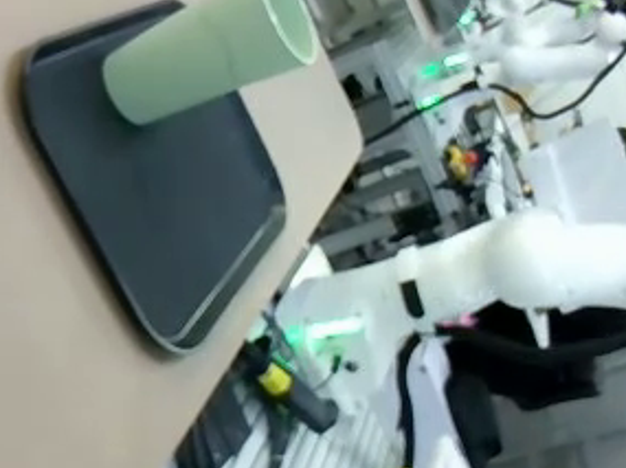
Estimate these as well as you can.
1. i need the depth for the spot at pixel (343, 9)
315.6 cm
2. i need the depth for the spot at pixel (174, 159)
69.2 cm
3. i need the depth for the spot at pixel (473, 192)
258.6 cm
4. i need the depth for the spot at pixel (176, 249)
64.9 cm
